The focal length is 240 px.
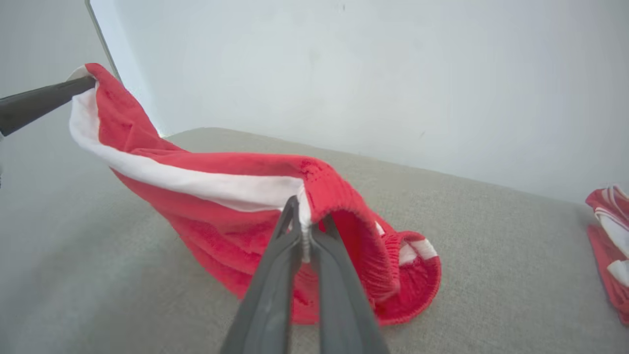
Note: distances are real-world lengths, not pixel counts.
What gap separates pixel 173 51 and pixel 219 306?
0.929m

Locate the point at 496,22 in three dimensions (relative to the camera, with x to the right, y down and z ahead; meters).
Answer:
(0.297, -0.284, 0.377)

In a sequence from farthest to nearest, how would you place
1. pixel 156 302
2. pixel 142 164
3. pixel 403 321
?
1. pixel 156 302
2. pixel 403 321
3. pixel 142 164

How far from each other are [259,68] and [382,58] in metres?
0.346

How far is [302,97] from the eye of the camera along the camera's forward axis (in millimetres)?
634

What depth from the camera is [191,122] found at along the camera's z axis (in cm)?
93.5

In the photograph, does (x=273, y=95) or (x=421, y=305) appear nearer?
(x=421, y=305)

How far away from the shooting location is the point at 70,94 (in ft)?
0.661

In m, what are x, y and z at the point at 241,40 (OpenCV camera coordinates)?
(-0.202, -0.425, 0.648)

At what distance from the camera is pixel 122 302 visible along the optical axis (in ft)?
0.730

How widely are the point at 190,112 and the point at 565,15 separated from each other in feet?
3.375

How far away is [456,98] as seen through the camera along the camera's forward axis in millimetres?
459

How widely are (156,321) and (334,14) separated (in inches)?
23.63

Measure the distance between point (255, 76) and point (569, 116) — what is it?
2.282ft

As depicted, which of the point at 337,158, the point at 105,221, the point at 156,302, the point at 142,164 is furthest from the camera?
the point at 337,158

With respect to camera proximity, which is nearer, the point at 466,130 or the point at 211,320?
the point at 211,320

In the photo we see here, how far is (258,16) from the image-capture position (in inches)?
23.15

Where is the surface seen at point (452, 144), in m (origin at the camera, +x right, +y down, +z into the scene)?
(0.287, -0.109, 0.500)

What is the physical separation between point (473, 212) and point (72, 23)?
120.0 cm

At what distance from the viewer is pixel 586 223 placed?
10.82 inches

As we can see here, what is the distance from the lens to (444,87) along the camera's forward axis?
0.460m

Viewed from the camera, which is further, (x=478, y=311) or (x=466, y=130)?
(x=466, y=130)

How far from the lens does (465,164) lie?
50.4cm
